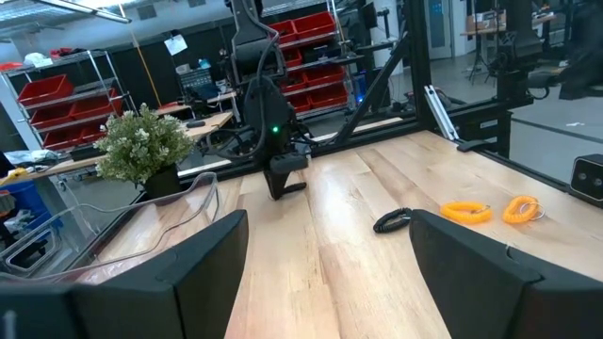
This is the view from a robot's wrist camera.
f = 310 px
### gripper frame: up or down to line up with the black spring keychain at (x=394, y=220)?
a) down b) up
a

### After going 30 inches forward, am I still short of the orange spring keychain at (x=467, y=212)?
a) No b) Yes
a

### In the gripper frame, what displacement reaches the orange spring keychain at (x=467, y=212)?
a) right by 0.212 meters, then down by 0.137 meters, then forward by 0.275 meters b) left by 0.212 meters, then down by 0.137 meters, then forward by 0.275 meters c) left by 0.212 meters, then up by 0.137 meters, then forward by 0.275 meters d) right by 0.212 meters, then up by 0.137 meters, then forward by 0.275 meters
a

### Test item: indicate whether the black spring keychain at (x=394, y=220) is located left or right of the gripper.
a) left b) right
b

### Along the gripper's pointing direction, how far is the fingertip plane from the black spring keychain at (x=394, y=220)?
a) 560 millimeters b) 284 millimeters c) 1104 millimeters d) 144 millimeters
b

